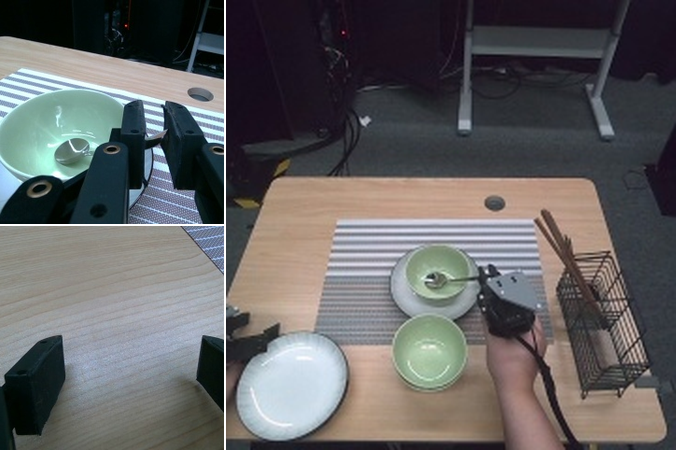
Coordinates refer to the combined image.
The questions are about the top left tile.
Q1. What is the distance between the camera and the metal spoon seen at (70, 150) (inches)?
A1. 8.7 in

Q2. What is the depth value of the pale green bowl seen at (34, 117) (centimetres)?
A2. 22.9 cm

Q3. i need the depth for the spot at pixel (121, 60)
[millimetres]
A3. 488 mm

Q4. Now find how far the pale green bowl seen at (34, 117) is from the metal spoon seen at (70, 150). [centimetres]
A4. 5.3 cm

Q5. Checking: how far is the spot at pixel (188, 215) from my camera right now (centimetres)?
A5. 19.5 cm

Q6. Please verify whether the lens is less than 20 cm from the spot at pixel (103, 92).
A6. No

